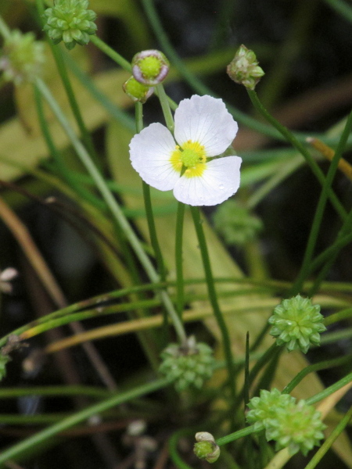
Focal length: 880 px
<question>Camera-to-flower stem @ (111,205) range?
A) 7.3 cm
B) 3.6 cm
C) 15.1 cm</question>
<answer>C) 15.1 cm</answer>
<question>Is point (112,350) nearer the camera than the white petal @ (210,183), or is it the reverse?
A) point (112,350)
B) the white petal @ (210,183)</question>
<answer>B) the white petal @ (210,183)</answer>
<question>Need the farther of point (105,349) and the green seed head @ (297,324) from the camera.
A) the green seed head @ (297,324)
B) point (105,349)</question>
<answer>B) point (105,349)</answer>
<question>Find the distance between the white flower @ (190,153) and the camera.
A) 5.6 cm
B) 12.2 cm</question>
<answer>B) 12.2 cm</answer>
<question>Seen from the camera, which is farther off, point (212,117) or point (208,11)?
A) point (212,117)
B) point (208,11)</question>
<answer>B) point (208,11)</answer>
